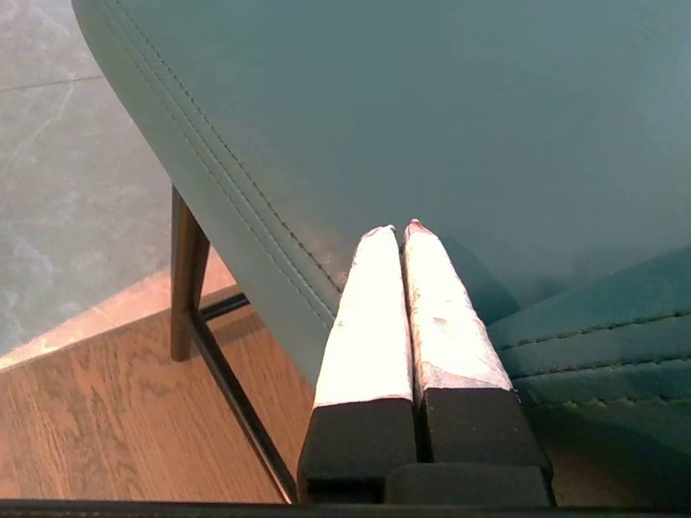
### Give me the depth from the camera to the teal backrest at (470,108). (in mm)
approximately 224 millimeters

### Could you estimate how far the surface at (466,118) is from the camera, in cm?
approximately 22.0 centimeters

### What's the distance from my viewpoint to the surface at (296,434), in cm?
approximately 70.9 centimeters

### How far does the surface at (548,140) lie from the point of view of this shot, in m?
approximately 0.216 meters

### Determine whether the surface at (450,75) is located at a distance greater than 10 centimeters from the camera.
yep

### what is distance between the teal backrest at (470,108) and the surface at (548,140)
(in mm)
approximately 39 millimeters

